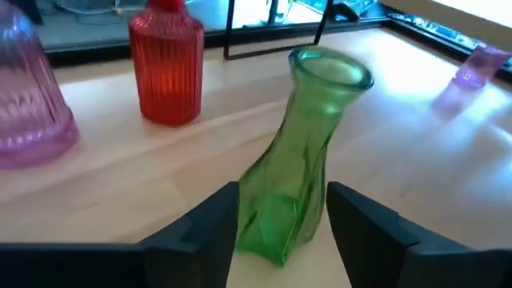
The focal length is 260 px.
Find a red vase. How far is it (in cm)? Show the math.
Location: (166, 31)
Edges: (134, 63), (202, 63)
Size in pixels = 202 - 134 = 68 px
Actual size ≈ 5.4 cm
Distance from the camera = focal length × actual size / size in pixels = 260 × 5.4 / 68 = 20.6 cm
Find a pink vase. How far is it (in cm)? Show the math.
Location: (484, 62)
Edges: (469, 56), (492, 76)
Size in pixels = √((492 - 469)² + (76 - 56)²) = 30 px
Actual size ≈ 5.6 cm
Distance from the camera = focal length × actual size / size in pixels = 260 × 5.6 / 30 = 48.5 cm
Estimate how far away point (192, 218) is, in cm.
7.1
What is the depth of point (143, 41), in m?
0.192
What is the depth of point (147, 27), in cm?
18.8
